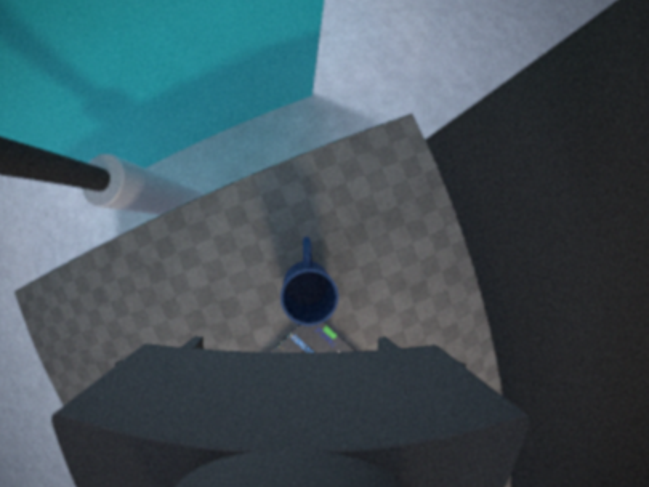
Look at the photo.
The distance from the camera to the mug located at <308, 290> is 0.463m.
From the viewpoint of this photo, the surface at <138, 343> is 0.446m away.
Given the surface at <399, 175> and the surface at <576, 309>, the farther one from the lens is the surface at <576, 309>.
Between the surface at <44, 252> and the surface at <311, 300>, the lens is nearest to the surface at <311, 300>.
In camera coordinates, the surface at <566, 218> has a depth of 0.511m.
